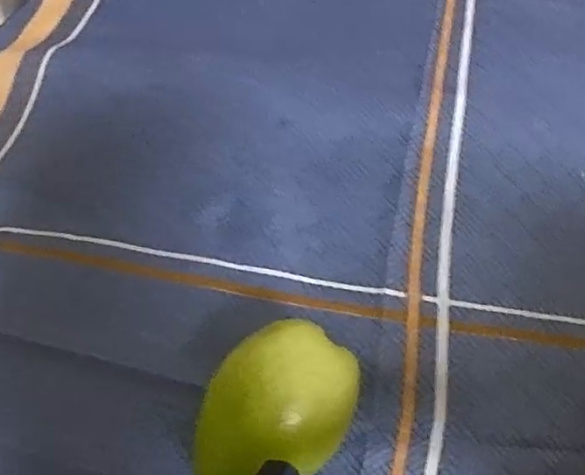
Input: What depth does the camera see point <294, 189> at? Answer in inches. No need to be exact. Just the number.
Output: 8
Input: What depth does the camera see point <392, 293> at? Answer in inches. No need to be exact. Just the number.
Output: 7
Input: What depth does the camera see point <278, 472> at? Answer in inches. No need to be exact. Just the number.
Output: 4
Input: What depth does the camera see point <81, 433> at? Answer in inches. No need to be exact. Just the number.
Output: 6
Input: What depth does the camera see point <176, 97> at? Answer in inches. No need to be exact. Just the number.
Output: 9
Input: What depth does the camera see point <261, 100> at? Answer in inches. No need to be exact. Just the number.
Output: 9
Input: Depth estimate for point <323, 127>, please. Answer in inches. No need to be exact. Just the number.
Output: 8
